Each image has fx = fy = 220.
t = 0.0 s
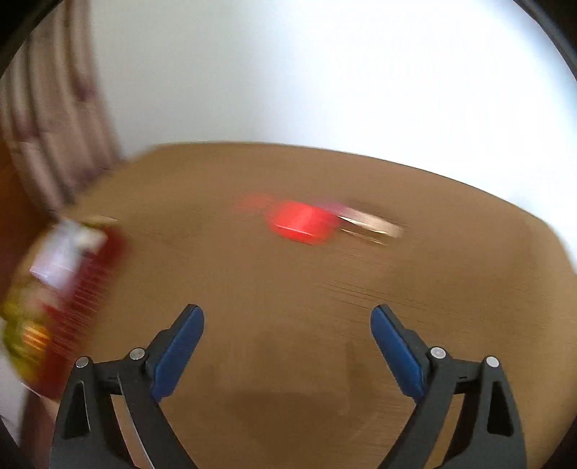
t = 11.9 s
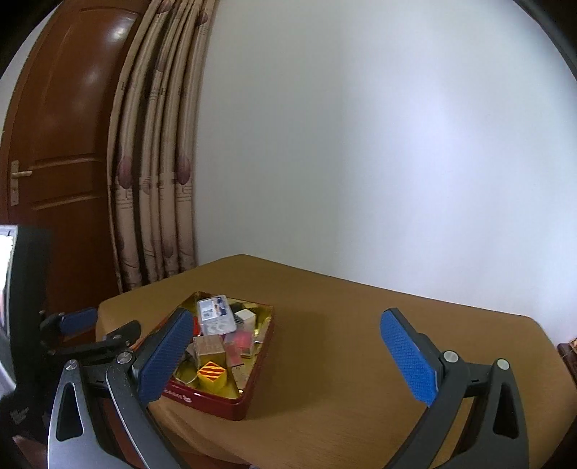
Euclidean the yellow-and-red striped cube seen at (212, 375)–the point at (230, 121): 0.864 metres
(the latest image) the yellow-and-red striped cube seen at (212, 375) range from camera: 0.254 metres
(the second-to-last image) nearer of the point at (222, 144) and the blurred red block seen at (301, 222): the blurred red block seen at (301, 222)
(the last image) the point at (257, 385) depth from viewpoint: 0.285 metres
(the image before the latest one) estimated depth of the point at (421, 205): 0.259 metres
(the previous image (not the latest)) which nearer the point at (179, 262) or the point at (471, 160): the point at (179, 262)
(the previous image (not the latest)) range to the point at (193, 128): 0.492 metres
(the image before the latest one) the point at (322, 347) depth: 0.148 metres
